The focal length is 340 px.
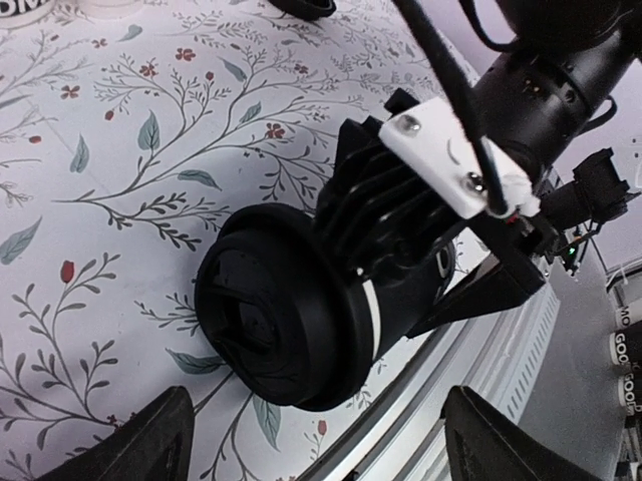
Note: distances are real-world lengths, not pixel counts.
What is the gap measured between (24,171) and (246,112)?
152 millimetres

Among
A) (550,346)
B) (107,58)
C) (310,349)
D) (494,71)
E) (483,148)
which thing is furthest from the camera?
(550,346)

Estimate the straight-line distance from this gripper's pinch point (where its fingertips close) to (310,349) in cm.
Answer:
2.0

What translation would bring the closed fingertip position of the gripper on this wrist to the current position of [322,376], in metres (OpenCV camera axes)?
(0.001, -0.002, 0.021)

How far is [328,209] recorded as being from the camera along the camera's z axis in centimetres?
9.1

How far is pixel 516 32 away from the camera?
0.354 ft

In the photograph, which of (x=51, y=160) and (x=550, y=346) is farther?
(x=550, y=346)

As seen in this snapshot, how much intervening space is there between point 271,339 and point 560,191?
0.473m

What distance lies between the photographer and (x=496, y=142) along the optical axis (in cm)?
13.1

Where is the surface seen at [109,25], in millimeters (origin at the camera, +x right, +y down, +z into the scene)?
(-163, -164, 198)

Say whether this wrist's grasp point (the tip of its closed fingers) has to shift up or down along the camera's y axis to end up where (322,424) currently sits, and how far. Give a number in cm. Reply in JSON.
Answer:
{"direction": "down", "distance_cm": 5.2}

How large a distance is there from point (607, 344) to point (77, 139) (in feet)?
2.465

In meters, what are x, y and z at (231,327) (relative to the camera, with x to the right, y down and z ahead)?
(-0.038, 0.041, 0.145)

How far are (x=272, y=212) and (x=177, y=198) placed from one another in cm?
8.6

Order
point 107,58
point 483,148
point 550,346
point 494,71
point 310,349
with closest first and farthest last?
point 483,148 < point 310,349 < point 494,71 < point 107,58 < point 550,346

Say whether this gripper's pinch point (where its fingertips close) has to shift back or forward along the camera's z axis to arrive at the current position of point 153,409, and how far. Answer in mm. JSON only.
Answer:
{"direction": "back", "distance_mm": 19}

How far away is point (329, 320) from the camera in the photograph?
0.363 feet

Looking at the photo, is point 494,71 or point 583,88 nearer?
point 583,88

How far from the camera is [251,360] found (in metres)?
0.134

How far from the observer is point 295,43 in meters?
0.294

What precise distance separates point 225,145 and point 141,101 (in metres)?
0.065

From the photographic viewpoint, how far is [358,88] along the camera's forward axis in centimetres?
31.1

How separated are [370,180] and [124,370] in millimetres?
137

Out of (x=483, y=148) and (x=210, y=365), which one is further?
(x=210, y=365)

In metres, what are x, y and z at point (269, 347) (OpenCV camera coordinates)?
(-0.019, 0.042, 0.124)

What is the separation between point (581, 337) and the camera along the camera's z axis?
37.5 cm

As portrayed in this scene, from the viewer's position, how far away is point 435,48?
0.073 m
